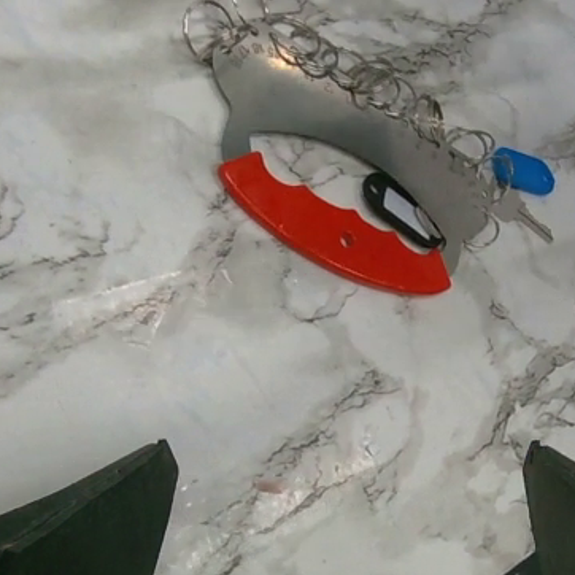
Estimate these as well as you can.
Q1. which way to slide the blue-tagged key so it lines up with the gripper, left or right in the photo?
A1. left

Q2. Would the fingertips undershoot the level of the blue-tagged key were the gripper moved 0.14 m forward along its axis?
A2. Yes

